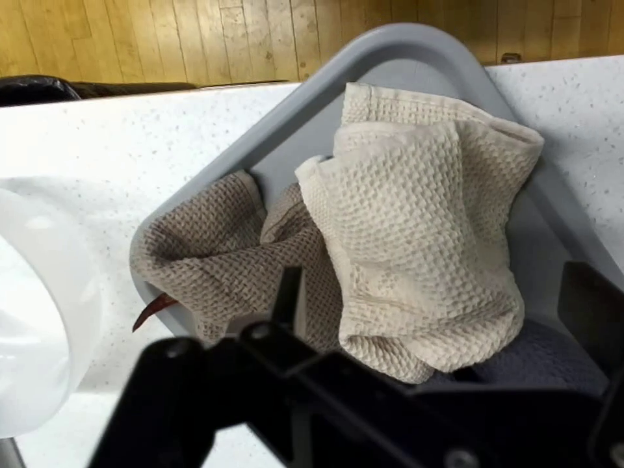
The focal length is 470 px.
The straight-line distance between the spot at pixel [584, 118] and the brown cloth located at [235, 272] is 24 centimetres.
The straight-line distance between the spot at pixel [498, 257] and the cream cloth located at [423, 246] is 8 centimetres.
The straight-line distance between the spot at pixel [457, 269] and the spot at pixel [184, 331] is 24 centimetres.
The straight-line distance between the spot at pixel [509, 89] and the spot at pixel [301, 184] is 15 centimetres.
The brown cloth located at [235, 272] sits 29 centimetres from the camera.
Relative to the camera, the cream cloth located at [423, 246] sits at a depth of 25 centimetres.
